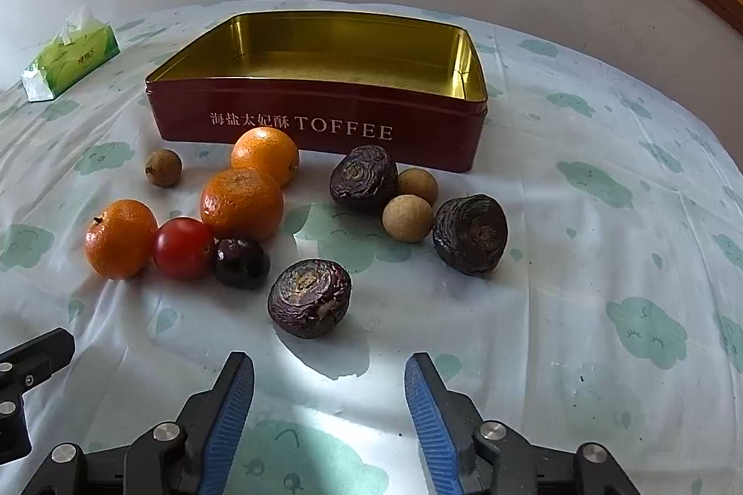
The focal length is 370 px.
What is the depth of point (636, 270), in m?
0.171
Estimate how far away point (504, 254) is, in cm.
18.0
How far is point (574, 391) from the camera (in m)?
0.133
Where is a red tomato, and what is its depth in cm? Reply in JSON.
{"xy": [182, 247], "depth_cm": 15.9}
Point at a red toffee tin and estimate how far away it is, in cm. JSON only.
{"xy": [319, 126], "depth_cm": 21.7}
